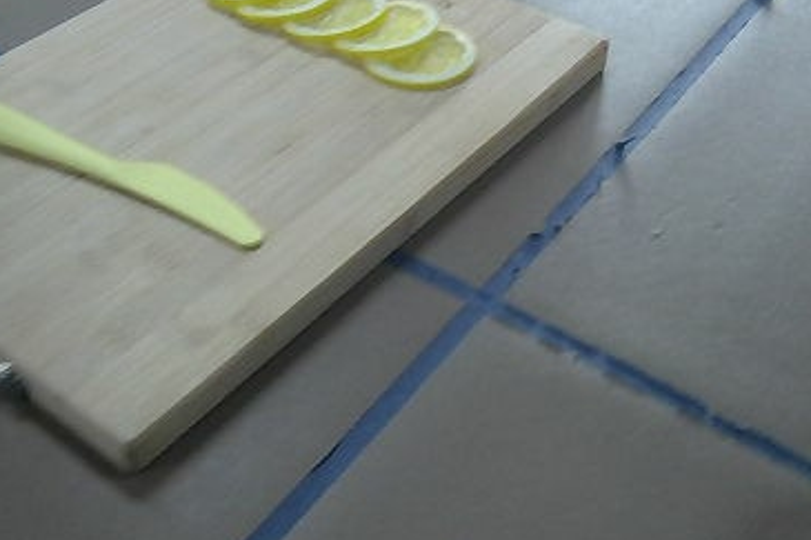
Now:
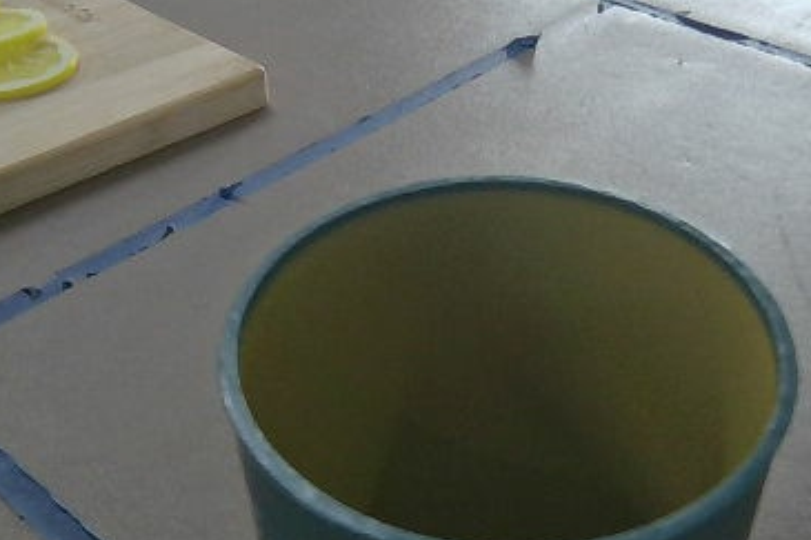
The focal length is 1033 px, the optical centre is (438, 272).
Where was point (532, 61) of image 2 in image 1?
[779, 7]
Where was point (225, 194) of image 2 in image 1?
[620, 147]
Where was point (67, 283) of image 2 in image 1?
[557, 226]
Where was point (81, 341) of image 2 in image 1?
[595, 268]
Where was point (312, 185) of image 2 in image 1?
[677, 133]
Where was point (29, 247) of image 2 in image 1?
[515, 201]
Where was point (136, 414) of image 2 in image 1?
[664, 315]
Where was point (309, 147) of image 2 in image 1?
[657, 101]
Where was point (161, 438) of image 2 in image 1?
[690, 330]
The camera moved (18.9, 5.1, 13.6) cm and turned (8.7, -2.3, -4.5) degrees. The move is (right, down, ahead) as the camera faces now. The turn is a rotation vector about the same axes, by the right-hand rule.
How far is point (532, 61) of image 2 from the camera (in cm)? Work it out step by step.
Same point in image 1: (779, 7)
Lens distortion: small
Without the rotation = (779, 7) rotated by (-8.7, 2.3, 4.5) degrees = (830, 195)
Disparity in x = 830 − 532 = 298 px
Pixels from centre = 830 − 438 = 392 px
Depth = (focal length × move right − pixels from centre × move ahead) ÷ disparity = (1033 × 18.9 − 392 × 13.6) ÷ 298 = (19523.7 − 5331.2) ÷ 298 = 14192.5 ÷ 298 = 47.6 cm
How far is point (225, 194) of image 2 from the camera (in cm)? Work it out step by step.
Same point in image 1: (620, 147)
Lens distortion: small
Without the rotation = (620, 147) rotated by (-8.7, 2.3, 4.5) degrees = (665, 320)
Disparity in x = 665 − 225 = 440 px
Pixels from centre = 665 − 438 = 227 px
Depth = (focal length × move right − pixels from centre × move ahead) ÷ disparity = (1033 × 18.9 − 227 × 13.6) ÷ 440 = (19523.7 − 3087.2) ÷ 440 = 16436.5 ÷ 440 = 37.4 cm
